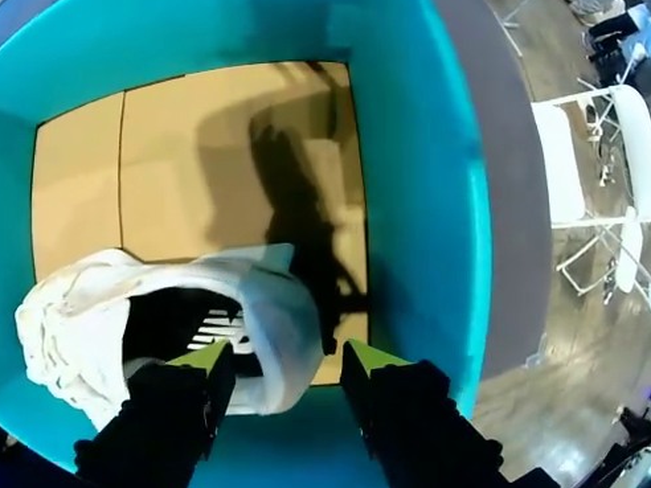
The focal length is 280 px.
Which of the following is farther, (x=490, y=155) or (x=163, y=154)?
(x=490, y=155)

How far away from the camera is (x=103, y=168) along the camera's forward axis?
0.191 m

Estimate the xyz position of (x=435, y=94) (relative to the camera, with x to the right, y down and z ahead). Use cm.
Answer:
(4.6, -5.8, 9.4)

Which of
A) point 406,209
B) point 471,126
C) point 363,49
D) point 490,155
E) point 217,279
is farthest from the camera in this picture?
point 490,155

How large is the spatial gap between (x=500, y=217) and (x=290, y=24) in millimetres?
252

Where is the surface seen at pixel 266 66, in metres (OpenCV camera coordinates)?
(-0.047, -0.155, 0.205)

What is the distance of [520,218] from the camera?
0.243 m

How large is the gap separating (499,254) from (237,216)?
247 millimetres

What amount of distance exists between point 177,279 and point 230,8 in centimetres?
17.5

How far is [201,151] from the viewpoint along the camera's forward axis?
8.00 inches

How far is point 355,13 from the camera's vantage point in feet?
0.486

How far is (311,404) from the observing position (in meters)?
0.191

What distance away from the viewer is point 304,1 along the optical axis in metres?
0.133

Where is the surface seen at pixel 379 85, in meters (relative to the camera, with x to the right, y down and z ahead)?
(0.036, -0.098, 0.152)

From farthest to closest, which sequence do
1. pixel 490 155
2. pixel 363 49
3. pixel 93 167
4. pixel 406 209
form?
pixel 490 155
pixel 93 167
pixel 363 49
pixel 406 209

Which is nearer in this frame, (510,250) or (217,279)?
(217,279)

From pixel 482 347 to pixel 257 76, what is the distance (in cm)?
24.6

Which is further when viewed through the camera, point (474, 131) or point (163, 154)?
point (163, 154)

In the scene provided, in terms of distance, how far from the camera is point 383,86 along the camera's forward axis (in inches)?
5.76

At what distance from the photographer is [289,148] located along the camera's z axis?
0.211 meters

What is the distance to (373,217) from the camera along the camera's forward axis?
0.665ft

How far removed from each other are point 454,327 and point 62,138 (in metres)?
0.365

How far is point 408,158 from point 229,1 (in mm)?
150
